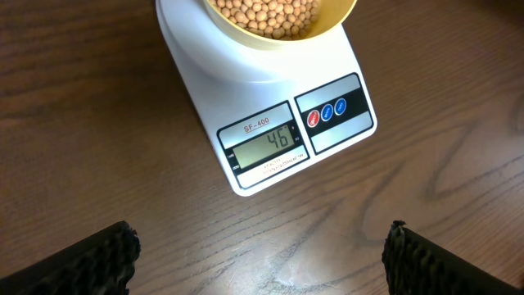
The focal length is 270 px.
[request] The scale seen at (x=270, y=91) relative to the end effector axis, up/down, as seen from the wrist camera?
[reply] up 16 millimeters
[request] how far ahead of the gripper tips is the scale along its axis
A) 85 millimeters B) 152 millimeters
[reply] B
[request] lateral offset of the scale from the gripper fingers?
[reply] right 5 millimeters
